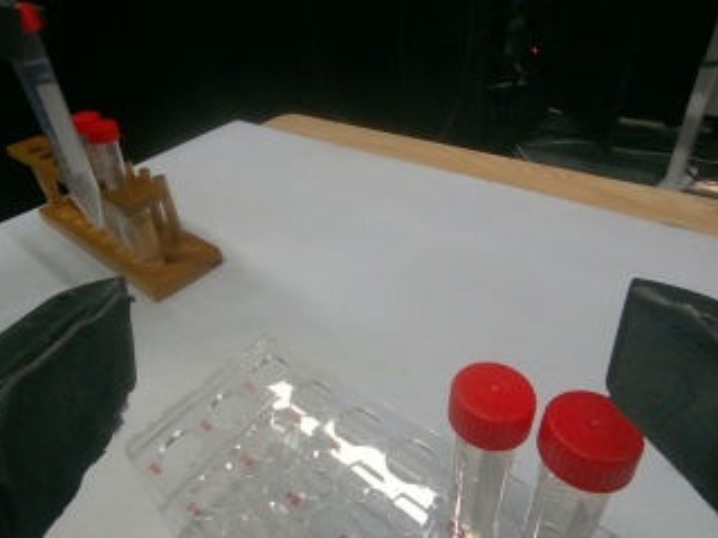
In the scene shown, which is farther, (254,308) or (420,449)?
(254,308)

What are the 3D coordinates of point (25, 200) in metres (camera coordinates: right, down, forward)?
(-0.693, -0.143, 0.956)

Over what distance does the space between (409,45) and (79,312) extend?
170.7 centimetres

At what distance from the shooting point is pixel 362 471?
0.564 ft

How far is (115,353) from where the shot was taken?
7.7 centimetres

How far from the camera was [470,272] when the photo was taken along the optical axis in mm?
370

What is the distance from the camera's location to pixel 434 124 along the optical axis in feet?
5.619

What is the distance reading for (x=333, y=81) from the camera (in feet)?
5.809

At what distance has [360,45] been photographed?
5.517 ft

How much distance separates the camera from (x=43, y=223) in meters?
0.492

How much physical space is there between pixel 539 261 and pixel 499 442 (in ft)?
0.908

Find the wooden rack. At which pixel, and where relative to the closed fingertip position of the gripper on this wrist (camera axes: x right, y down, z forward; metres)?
(122,232), offset (-0.190, -0.036, 0.264)

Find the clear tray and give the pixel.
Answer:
[274,449]

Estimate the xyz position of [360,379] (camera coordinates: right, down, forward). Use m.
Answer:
(0.000, 0.067, 0.294)

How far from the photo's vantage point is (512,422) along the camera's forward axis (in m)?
0.119

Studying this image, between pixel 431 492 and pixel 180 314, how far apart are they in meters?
0.250

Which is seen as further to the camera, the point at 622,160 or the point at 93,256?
the point at 622,160

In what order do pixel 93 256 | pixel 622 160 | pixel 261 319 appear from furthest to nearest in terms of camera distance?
pixel 622 160 > pixel 93 256 > pixel 261 319

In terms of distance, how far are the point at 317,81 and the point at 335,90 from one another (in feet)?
0.343
